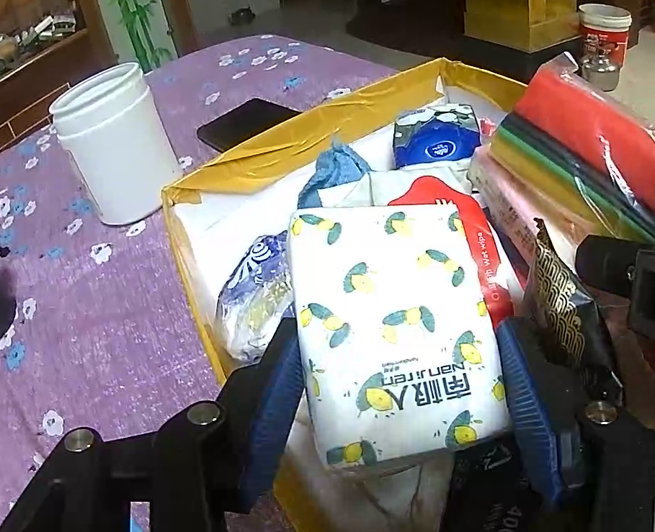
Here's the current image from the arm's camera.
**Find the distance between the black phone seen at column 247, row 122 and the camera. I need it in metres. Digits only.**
0.37

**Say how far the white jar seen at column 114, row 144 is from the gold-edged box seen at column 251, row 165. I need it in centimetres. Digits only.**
10

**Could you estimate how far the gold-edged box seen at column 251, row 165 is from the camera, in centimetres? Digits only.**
26

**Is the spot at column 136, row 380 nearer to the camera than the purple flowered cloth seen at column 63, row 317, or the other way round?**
spot at column 136, row 380

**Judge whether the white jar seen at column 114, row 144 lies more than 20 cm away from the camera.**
yes

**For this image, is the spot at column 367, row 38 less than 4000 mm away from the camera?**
yes

